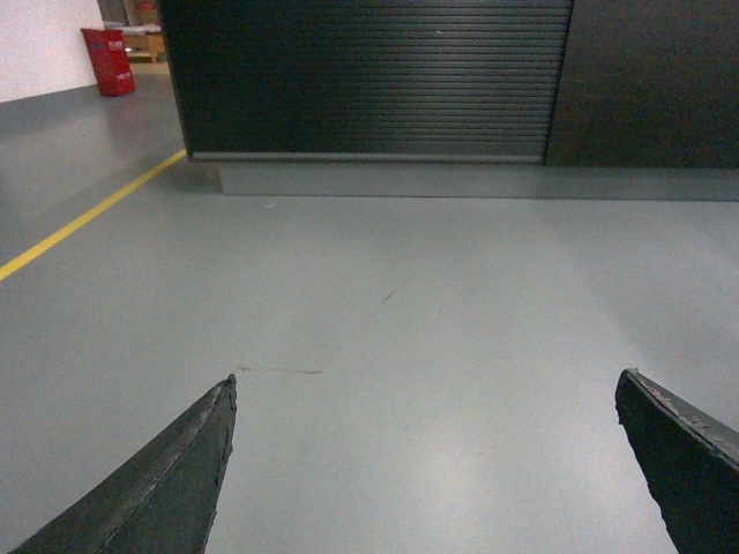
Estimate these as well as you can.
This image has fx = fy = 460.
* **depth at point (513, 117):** 5.4 feet
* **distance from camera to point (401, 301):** 4.0 feet
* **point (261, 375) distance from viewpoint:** 3.2 feet
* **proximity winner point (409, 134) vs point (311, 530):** point (311, 530)
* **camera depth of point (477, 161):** 5.6 feet
